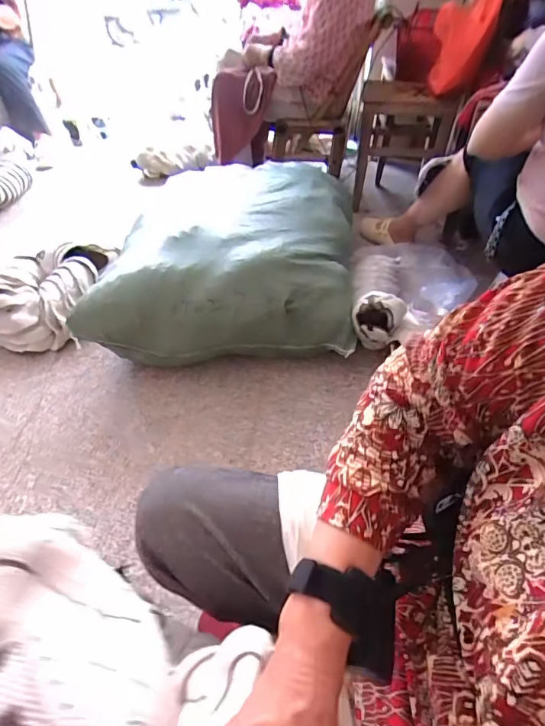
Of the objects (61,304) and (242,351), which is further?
(61,304)

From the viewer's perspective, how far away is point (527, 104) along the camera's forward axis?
0.850 meters

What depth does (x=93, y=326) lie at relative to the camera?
42.71 inches

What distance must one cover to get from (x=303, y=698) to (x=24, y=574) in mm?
190

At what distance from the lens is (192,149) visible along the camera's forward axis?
248.3cm

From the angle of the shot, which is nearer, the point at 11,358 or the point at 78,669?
the point at 78,669

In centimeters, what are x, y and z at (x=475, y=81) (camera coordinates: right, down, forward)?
(70.2, -97.4, 146.1)

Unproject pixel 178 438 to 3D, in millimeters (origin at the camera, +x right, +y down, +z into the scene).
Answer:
(-241, 192, 1081)

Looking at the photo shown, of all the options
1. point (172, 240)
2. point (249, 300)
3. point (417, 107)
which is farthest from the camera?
point (417, 107)

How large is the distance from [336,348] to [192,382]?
0.414 metres

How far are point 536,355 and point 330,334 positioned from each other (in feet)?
2.958

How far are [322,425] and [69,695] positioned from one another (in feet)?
2.826

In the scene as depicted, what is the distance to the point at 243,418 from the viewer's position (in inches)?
43.56

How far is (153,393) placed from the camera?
118.6cm

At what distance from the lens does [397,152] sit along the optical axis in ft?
6.172

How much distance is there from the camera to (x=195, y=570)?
0.458 metres

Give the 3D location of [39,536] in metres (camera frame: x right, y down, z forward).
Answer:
(-0.221, 0.164, 0.400)

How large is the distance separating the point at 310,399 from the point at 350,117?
1530 mm

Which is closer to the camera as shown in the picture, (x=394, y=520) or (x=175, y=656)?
(x=394, y=520)

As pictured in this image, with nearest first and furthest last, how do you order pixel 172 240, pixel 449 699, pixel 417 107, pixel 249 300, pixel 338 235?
pixel 449 699 < pixel 249 300 < pixel 172 240 < pixel 338 235 < pixel 417 107

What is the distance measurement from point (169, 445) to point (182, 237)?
0.569 metres

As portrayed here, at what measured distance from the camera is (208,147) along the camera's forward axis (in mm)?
2489

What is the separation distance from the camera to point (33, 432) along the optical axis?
1.116 m
